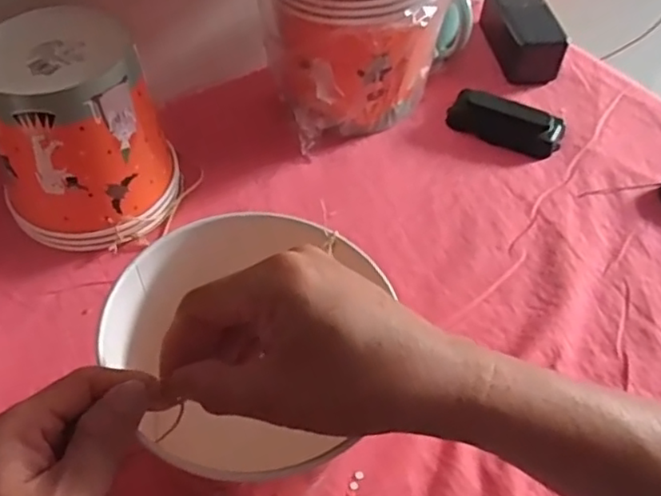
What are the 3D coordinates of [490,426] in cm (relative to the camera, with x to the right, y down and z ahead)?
(6.8, 7.7, 28.0)

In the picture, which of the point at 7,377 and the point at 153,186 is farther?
the point at 153,186

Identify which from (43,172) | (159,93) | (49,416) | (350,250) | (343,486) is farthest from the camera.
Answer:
(159,93)

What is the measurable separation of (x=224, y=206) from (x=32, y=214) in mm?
173

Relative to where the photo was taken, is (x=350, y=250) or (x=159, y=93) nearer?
(x=350, y=250)

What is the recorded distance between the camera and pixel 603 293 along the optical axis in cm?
54.3

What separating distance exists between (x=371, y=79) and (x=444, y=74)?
0.142 metres

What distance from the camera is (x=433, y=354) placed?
0.900 feet

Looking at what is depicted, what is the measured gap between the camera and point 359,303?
0.907ft

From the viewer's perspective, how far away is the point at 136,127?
1.660 feet

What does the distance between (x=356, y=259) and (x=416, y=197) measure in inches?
9.51

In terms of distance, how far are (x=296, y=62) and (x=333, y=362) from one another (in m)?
0.407

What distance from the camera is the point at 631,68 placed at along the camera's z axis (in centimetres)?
138.4

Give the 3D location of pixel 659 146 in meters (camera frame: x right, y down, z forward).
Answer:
(0.315, -0.097, 0.662)

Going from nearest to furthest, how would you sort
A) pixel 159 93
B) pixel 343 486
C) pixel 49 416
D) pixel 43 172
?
pixel 49 416, pixel 343 486, pixel 43 172, pixel 159 93

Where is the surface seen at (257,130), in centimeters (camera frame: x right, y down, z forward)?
(-7.7, -12.1, 65.0)

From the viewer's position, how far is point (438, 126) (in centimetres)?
66.7

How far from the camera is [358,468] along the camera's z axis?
0.432 meters

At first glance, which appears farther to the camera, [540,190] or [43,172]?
[540,190]

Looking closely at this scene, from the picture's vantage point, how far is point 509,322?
1.697 ft

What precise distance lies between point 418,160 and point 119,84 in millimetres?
297

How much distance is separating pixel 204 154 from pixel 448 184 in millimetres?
238

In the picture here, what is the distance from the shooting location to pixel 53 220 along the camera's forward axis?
1.712ft
